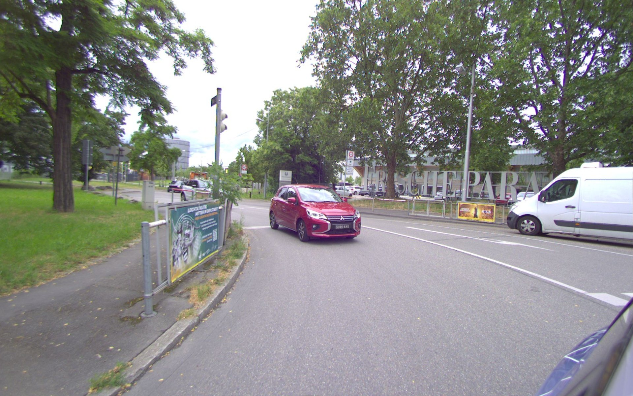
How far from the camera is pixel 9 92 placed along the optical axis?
10.0 metres

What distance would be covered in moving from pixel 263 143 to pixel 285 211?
28.9 m

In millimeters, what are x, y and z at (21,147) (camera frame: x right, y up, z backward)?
(-21298, 3310, -23984)

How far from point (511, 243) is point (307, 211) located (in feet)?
18.4

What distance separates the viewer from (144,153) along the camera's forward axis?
56487 millimetres

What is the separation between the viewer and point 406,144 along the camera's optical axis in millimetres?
30392

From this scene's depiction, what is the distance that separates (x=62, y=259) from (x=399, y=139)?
77.7ft

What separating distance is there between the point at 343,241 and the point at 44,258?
6082mm

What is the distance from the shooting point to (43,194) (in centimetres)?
1409

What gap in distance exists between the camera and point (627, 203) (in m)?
9.71

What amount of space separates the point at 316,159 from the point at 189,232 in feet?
135

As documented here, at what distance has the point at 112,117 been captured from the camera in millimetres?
39405

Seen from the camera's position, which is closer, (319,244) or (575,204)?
(319,244)

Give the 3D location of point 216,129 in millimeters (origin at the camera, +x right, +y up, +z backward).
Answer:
(-2288, 1482, -7839)

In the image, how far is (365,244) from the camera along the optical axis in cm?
833

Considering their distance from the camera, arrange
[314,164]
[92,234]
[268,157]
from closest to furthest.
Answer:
[92,234]
[268,157]
[314,164]

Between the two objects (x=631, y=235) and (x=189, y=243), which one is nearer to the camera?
(x=189, y=243)

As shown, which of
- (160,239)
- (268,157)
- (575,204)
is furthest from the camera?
(268,157)

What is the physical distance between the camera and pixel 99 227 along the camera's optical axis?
24.2ft

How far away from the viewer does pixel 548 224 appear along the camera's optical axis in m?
11.1

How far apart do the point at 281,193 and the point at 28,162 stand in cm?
2403

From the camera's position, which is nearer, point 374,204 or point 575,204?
point 575,204

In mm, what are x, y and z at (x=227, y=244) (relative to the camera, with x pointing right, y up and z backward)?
(-1825, -1049, -7098)
